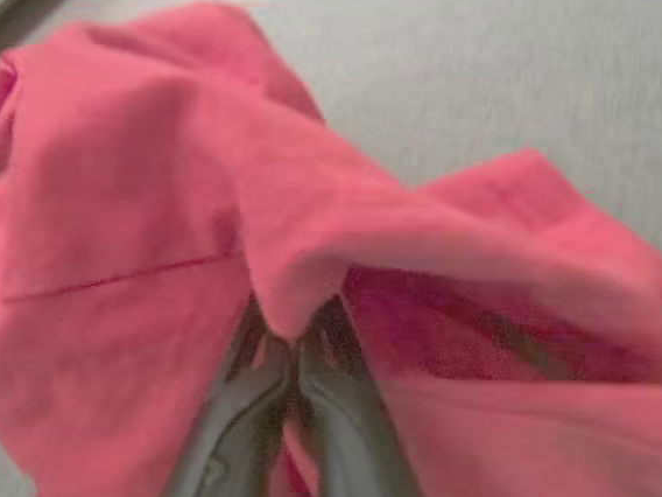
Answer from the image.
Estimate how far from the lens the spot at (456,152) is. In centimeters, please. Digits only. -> 21.7
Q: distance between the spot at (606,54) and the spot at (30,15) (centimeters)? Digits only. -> 241.6
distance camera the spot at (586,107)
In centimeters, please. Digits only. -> 20.8
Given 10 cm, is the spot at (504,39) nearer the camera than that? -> no
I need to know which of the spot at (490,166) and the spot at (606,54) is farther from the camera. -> spot at (606,54)
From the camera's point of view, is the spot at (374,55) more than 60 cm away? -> no
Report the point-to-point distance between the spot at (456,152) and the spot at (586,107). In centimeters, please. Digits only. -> 4.6
